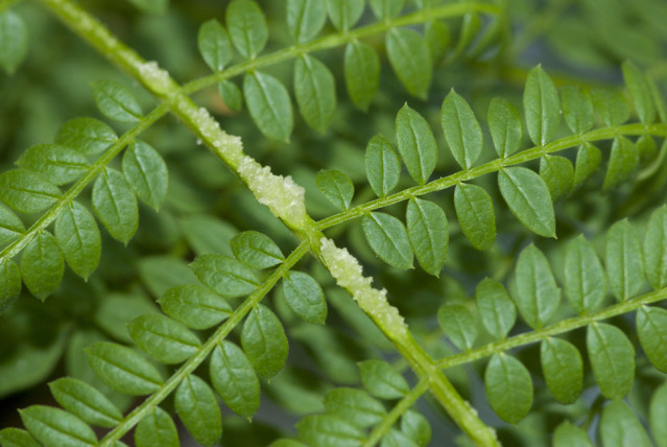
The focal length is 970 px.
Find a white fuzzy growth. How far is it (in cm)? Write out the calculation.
Position in the image: (361, 287)
Edge pixels: (320, 240), (403, 335)
Size in the image = √((403 − 320)² + (335 − 240)²) = 126 px
True size ≈ 1.9 cm
Depth = focal length × true size ÷ size in the image = 970 × 1.9 ÷ 126 = 14.6 cm
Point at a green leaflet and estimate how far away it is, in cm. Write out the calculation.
Position in the image: (536, 287)
Edge pixels: (530, 244), (541, 327)
Size in the image = √((541 − 530)² + (327 − 244)²) = 84 px
True size ≈ 1.2 cm
Depth = focal length × true size ÷ size in the image = 970 × 1.2 ÷ 84 = 13.9 cm
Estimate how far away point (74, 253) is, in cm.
14.1
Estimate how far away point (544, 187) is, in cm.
14.3
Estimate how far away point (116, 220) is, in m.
0.14
